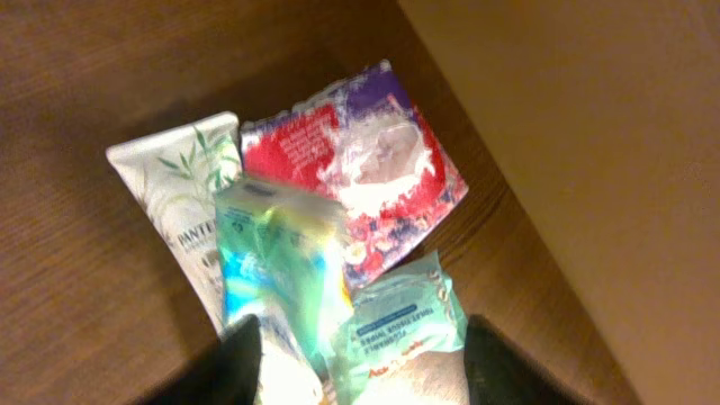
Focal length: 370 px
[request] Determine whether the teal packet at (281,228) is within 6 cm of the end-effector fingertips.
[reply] No
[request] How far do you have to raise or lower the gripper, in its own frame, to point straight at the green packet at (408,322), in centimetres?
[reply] down 11.5
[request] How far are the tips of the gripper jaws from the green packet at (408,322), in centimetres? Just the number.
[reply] 17.7
